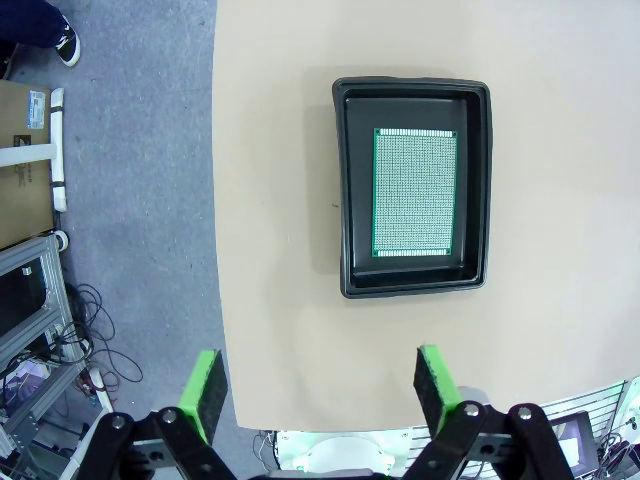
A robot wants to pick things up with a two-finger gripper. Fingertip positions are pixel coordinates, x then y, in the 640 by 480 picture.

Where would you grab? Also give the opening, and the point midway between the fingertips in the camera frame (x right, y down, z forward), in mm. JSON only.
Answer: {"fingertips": [[325, 209], [362, 205]], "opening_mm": 34, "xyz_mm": [21, -33, 321]}

